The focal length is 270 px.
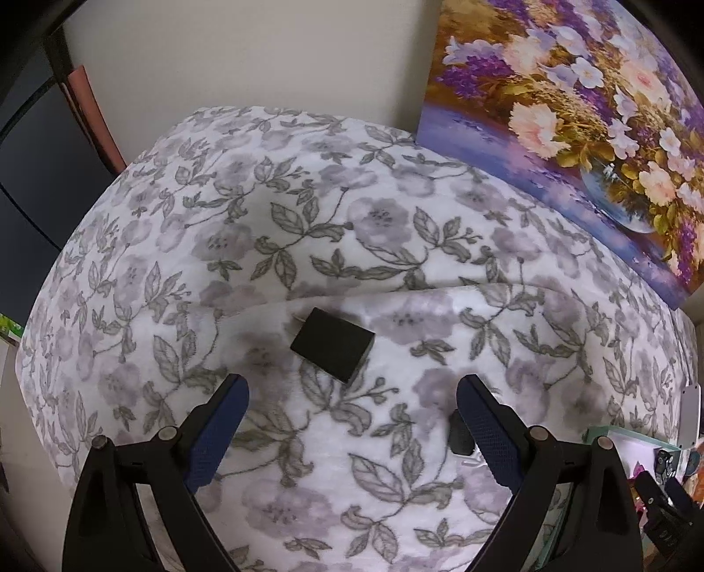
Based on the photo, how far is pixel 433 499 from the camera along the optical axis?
0.17 metres

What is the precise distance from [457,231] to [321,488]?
27.5 cm

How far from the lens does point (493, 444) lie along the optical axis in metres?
0.08

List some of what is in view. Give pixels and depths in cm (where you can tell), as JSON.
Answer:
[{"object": "flower painting", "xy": [572, 109]}, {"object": "black charger block", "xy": [333, 350], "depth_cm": 18.9}]

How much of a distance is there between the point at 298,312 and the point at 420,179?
8.59 inches

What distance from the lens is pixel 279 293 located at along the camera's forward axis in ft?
0.78

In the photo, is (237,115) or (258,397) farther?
(237,115)

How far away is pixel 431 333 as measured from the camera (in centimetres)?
22.2

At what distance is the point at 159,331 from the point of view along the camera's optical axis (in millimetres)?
217

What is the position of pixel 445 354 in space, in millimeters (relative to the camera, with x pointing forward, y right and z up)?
(215, 79, -44)

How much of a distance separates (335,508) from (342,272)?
204 mm

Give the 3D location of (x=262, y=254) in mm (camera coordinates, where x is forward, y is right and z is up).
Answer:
(254, -87, 47)

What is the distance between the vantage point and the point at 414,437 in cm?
18.8

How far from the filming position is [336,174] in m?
0.30

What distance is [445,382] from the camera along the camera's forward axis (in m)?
0.20

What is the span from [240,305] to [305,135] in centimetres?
27.2

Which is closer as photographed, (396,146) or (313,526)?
(313,526)

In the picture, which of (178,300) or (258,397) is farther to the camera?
(178,300)
